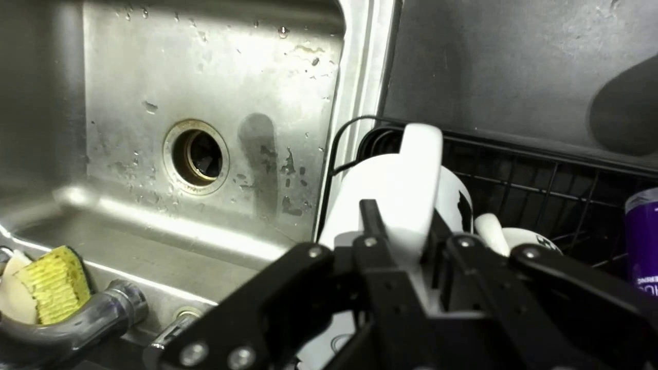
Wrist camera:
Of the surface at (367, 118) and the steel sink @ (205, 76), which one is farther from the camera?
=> The steel sink @ (205, 76).
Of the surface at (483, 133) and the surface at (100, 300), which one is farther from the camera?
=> The surface at (100, 300).
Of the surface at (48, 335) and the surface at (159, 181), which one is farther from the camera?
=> The surface at (159, 181).
